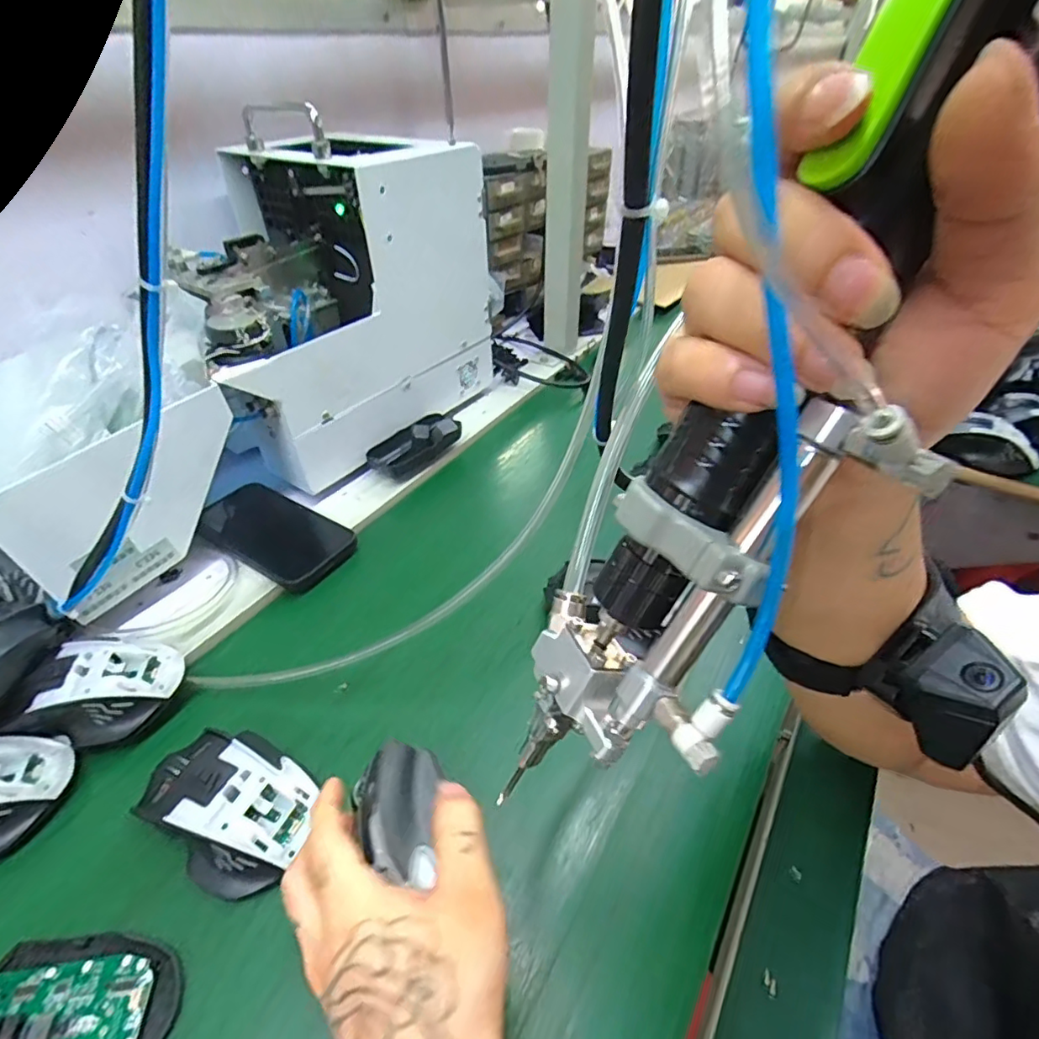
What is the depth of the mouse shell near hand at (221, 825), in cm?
33.1
